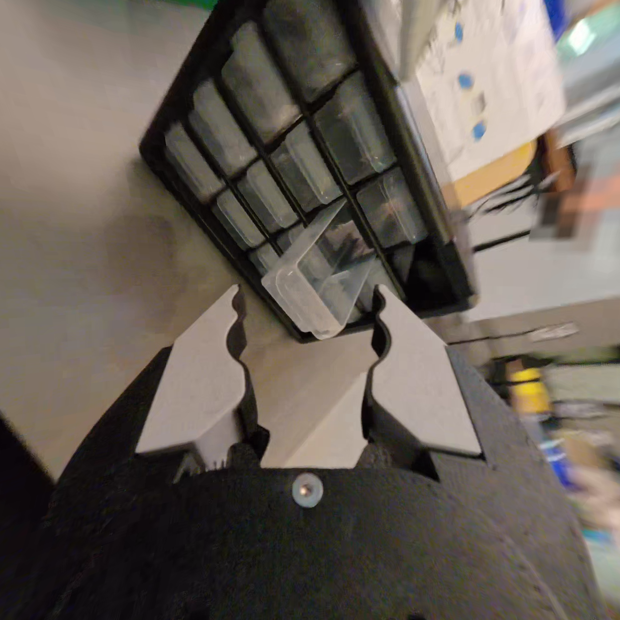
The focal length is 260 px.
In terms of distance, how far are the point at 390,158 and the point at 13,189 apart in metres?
0.253

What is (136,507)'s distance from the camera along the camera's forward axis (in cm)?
4.9

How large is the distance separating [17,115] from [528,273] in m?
5.048

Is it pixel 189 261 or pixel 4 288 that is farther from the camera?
pixel 189 261

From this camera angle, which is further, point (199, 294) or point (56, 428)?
point (199, 294)

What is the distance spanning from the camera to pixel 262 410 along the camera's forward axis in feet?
0.931

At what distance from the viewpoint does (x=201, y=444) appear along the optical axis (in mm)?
61

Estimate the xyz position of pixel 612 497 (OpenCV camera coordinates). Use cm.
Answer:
(261.4, 162.2, 225.1)

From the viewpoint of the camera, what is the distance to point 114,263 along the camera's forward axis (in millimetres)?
211

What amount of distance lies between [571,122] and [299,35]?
4.695 meters

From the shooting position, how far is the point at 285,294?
0.530ft

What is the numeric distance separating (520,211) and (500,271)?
900 mm

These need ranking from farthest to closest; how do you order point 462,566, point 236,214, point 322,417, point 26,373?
1. point 322,417
2. point 236,214
3. point 26,373
4. point 462,566

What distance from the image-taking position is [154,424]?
6.4cm

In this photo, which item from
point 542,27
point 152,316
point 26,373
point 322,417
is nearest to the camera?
point 26,373

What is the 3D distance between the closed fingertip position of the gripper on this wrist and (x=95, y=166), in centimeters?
21.6

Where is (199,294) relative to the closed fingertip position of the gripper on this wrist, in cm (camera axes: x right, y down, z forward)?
(-11.2, -0.1, 10.9)

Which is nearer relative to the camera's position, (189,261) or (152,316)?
(152,316)

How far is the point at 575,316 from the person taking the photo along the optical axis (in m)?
4.328

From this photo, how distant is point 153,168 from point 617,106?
15.870ft

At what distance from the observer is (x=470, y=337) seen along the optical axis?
15.977ft

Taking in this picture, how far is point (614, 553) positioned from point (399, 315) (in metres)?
2.270

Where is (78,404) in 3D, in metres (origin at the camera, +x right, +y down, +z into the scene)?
(-0.157, 0.064, 0.176)

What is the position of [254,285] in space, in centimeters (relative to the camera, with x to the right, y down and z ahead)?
(-6.3, -2.7, 29.5)

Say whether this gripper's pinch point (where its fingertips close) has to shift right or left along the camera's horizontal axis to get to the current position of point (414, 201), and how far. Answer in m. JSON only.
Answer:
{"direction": "right", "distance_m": 0.072}

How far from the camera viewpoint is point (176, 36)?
12.27 inches

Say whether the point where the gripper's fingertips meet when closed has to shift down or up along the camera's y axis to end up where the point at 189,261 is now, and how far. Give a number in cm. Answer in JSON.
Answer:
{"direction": "up", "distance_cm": 3.4}
